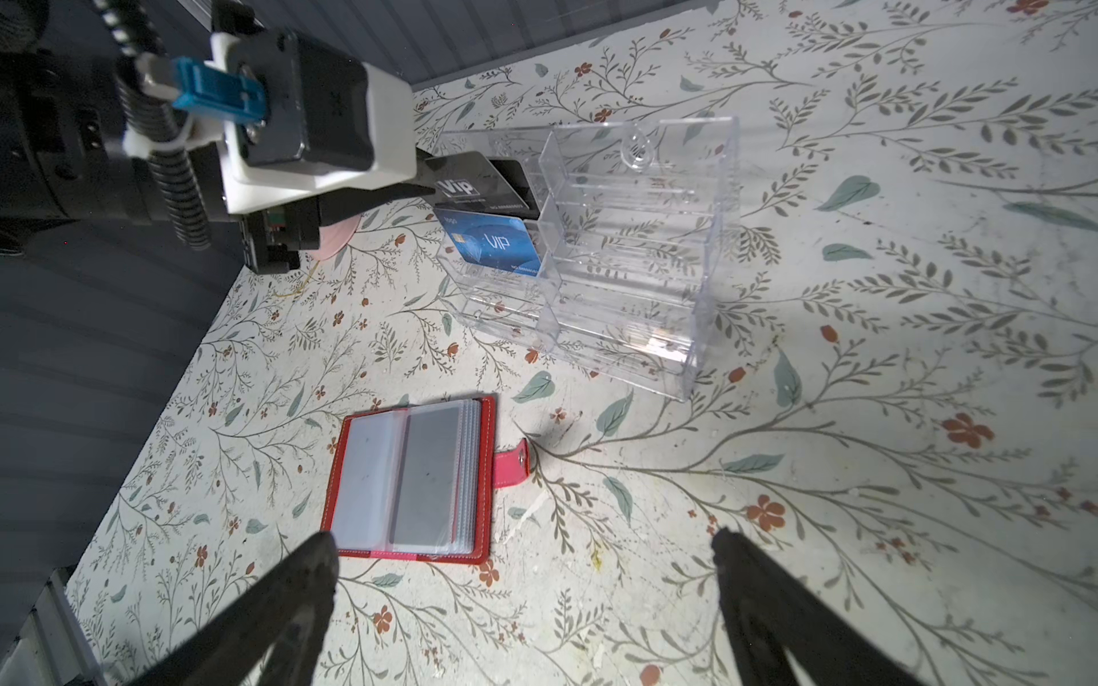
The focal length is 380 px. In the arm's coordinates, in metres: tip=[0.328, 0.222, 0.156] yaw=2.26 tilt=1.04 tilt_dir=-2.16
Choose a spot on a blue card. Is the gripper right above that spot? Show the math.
Blue card: at (495, 244)
Where the gripper would land: (648, 563)
Offset right in the picture ≈ -0.068 m
Offset up in the picture ≈ 0.183 m
Picture right, in the arm's axes = (cos(yaw), sin(yaw)) = (cos(2.26), sin(2.26)) = (-0.636, 0.772)
Picture up, in the arm's axes = (-sin(yaw), cos(yaw)) = (-0.772, -0.636)
Move = offset right × picture right + offset up × picture up = -0.068 × (-0.636, 0.772) + 0.183 × (-0.772, -0.636) = (-0.098, -0.169) m
New position = tip + move = (0.328, 0.222) + (-0.098, -0.169) = (0.230, 0.053) m
Distance to move = √((-0.098)² + (-0.169)²) = 0.195 m
Lined up (within 0.02 m)? 0.195 ≥ 0.02, so no
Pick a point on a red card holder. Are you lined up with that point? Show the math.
Red card holder: at (483, 506)
Where the gripper would land: (648, 563)
Offset right in the picture ≈ -0.102 m
Offset up in the picture ≈ 0.031 m
Picture right, in the arm's axes = (cos(yaw), sin(yaw)) = (cos(2.26), sin(2.26)) = (-0.636, 0.772)
Picture up, in the arm's axes = (-sin(yaw), cos(yaw)) = (-0.772, -0.636)
Move = offset right × picture right + offset up × picture up = -0.102 × (-0.636, 0.772) + 0.031 × (-0.772, -0.636) = (0.041, -0.098) m
New position = tip + move = (0.328, 0.222) + (0.041, -0.098) = (0.369, 0.124) m
Distance to move = √(0.041² + (-0.098)²) = 0.106 m
Lined up (within 0.02 m)? 0.106 ≥ 0.02, so no
